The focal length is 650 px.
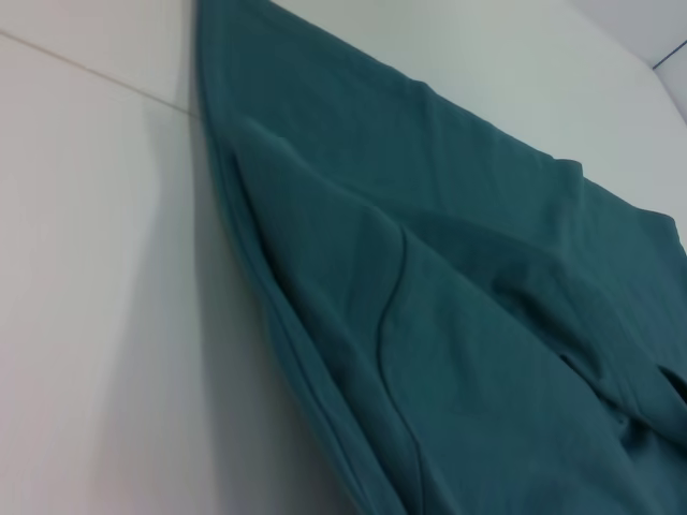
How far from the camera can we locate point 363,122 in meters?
0.414

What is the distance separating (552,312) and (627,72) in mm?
664

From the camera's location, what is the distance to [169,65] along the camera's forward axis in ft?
1.079

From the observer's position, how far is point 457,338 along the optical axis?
326 mm

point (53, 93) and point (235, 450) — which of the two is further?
point (53, 93)

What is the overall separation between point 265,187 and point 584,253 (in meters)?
0.296

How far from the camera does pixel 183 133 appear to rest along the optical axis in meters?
0.309

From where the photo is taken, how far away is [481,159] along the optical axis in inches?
19.20

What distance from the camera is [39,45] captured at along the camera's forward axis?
283 mm

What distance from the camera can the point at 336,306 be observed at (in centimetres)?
29.5

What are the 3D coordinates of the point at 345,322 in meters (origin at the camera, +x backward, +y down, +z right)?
(-0.292, 0.027, 0.004)

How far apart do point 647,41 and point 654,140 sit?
0.885ft

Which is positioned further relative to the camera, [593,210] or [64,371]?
[593,210]

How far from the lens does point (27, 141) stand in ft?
0.828

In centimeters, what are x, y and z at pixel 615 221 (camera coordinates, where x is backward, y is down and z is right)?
(-58.5, -3.6, 24.7)

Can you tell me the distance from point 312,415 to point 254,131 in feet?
0.481

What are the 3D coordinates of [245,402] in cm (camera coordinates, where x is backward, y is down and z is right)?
(-24.9, 5.4, -3.5)

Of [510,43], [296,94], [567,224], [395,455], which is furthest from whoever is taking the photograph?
[510,43]

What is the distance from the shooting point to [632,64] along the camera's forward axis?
38.38 inches

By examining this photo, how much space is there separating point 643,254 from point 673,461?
222mm

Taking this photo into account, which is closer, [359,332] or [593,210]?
[359,332]

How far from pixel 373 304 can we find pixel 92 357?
0.432ft

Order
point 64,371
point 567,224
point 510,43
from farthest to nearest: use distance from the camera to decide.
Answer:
point 510,43 > point 567,224 > point 64,371
